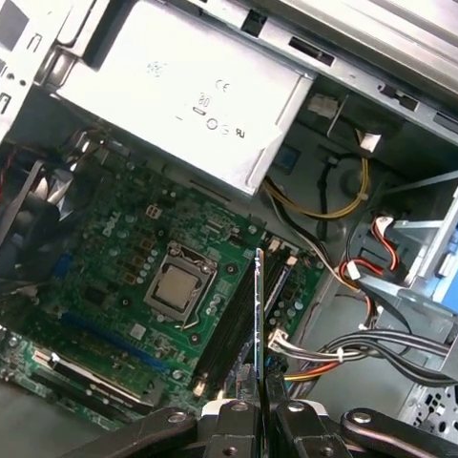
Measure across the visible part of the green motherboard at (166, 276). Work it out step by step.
Physical size ~ 24.4 cm
Opposite edges: (79, 414), (215, 199)
Size in the image = sqrt((215 - 79)**2 + (414 - 199)**2) = 254 px
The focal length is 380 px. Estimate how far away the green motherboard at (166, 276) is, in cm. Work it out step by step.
Depth = focal length * physical size / size in the image = 380 * 24.4 / 254 = 36.5 cm
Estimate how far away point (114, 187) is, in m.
0.363
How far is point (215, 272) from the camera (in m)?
0.359
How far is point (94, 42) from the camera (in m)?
0.214
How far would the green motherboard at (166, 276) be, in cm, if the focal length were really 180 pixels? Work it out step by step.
Depth = focal length * physical size / size in the image = 180 * 24.4 / 254 = 17.3 cm
